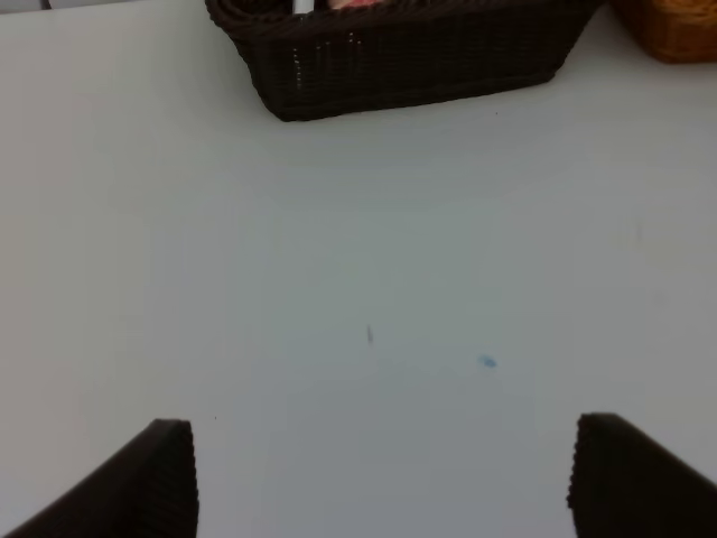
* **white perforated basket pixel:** not in view
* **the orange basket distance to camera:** 0.536 m
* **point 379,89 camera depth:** 0.520 m
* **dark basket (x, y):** 404,67
